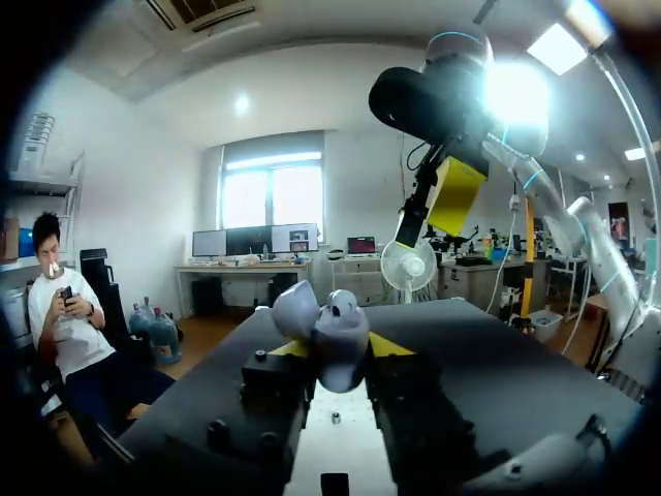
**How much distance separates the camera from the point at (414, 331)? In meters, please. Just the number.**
0.46

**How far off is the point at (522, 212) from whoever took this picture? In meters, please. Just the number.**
2.46

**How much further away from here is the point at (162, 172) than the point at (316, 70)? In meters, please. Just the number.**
0.35

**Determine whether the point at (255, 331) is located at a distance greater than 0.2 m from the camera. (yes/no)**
yes

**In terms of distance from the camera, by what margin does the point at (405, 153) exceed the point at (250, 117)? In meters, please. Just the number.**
0.59

